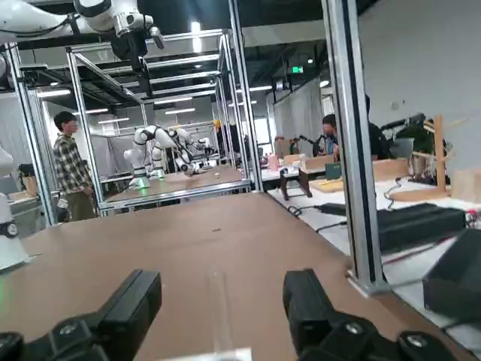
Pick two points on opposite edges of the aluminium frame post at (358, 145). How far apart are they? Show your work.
True size ≈ 4.8 cm
Opposite edges: (340, 147), (369, 144)
Size in pixels = √((369 − 340)² + (147 − 144)²) = 29 px
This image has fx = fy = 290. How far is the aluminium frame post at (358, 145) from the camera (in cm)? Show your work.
Distance = focal length × true size ÷ size in pixels = 290 × 4.8 ÷ 29 = 48.0 cm
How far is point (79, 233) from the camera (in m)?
1.318
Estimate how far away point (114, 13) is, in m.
0.884
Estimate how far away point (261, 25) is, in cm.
500.5
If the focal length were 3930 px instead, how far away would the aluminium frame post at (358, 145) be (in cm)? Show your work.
Distance = focal length × true size ÷ size in pixels = 3930 × 4.8 ÷ 29 = 650.5 cm
